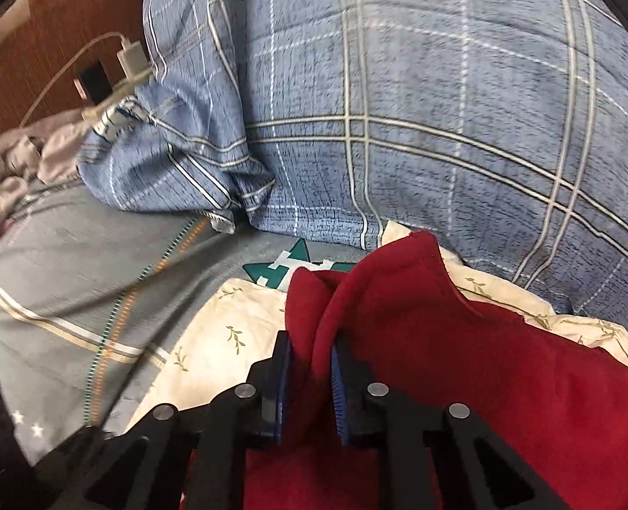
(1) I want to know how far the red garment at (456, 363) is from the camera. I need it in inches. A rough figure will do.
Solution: Depth: 5 in.
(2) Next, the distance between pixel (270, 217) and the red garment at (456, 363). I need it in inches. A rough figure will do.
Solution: Close to 9 in.
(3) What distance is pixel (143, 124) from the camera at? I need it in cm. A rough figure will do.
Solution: That's 23 cm.
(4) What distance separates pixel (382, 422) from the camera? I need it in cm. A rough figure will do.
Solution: Maybe 6 cm.
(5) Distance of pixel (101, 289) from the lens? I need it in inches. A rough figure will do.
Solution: It's about 7 in away.
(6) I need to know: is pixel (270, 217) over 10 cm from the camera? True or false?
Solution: true
